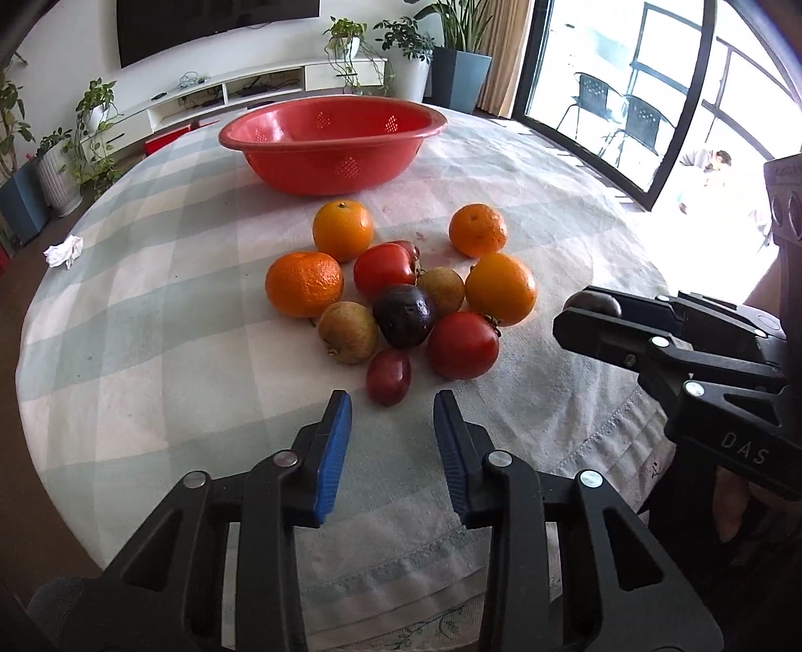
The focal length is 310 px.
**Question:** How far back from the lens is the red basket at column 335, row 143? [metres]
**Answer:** 0.16 metres

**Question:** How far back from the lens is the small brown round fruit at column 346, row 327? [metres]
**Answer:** 0.13 metres

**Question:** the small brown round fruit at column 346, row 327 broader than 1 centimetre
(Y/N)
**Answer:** Y

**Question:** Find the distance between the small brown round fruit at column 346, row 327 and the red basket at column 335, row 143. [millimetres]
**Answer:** 115 millimetres

